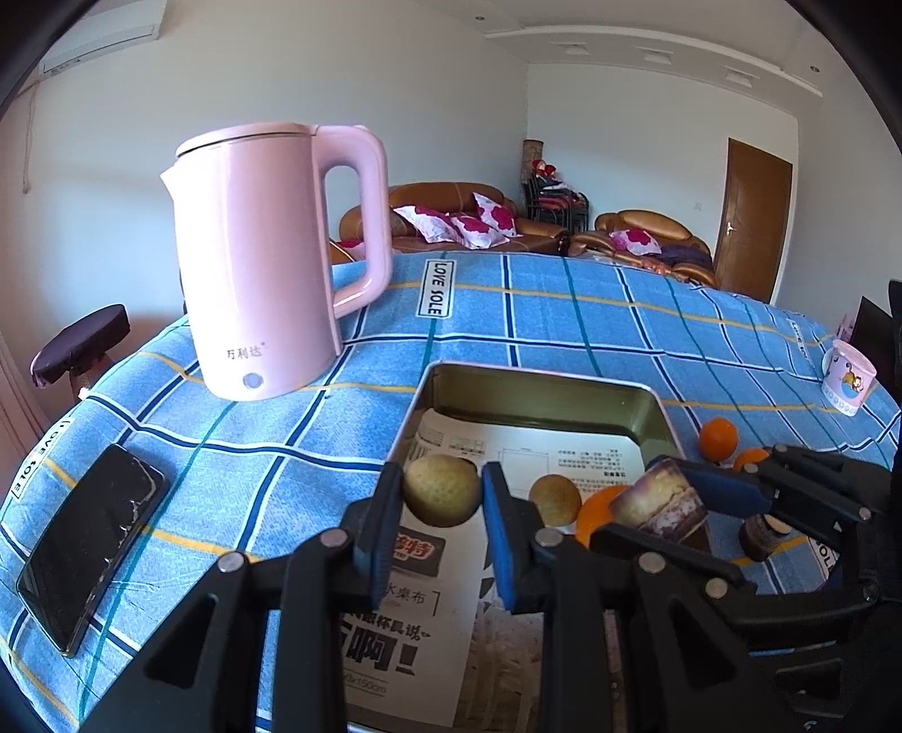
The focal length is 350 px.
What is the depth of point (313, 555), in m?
0.069
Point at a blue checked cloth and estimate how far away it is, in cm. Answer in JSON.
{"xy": [268, 474], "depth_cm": 18.1}
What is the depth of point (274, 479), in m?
0.178
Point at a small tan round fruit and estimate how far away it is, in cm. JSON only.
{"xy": [443, 489], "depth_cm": 10.5}
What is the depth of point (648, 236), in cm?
274.5
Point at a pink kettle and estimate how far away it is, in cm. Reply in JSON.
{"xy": [264, 304], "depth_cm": 22.6}
